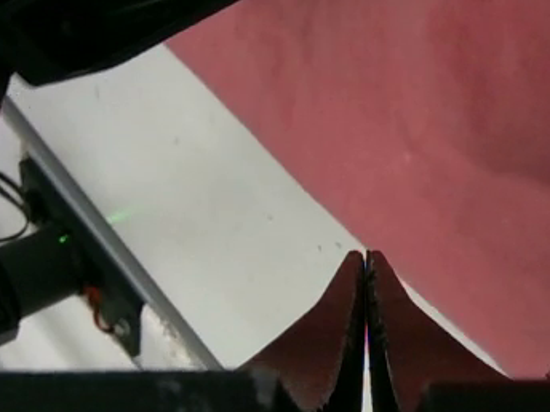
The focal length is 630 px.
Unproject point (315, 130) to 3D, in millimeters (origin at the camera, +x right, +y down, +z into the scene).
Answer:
(17, -31, 259)

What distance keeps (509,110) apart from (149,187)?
0.968 ft

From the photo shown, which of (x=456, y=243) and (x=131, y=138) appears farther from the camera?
(x=131, y=138)

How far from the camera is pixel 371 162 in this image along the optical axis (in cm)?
23.9

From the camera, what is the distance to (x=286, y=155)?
0.914ft

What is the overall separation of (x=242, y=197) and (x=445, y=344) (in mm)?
262

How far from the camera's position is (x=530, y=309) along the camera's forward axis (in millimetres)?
204

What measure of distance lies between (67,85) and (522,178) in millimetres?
377

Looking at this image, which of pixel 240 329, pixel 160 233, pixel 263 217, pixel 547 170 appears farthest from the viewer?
pixel 160 233

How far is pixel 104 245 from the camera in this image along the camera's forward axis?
51.7 cm

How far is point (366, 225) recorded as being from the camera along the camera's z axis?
252 mm

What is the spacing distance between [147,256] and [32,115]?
0.18 m

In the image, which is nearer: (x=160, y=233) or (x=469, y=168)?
(x=469, y=168)

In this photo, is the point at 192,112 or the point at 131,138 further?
the point at 131,138

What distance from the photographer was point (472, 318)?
0.23 meters

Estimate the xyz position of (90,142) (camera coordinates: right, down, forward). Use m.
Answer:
(-0.134, -0.047, 0.488)

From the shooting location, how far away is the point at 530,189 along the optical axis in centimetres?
18.8

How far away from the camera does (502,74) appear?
18.2 centimetres

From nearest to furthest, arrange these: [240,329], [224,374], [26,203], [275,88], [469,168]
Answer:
1. [224,374]
2. [469,168]
3. [275,88]
4. [240,329]
5. [26,203]

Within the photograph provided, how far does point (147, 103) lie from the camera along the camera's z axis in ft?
1.28

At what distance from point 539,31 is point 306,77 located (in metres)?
0.10

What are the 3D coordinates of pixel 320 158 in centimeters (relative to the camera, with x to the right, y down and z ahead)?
(1.9, -2.0, 26.3)

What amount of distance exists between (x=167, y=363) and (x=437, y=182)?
13.55 inches
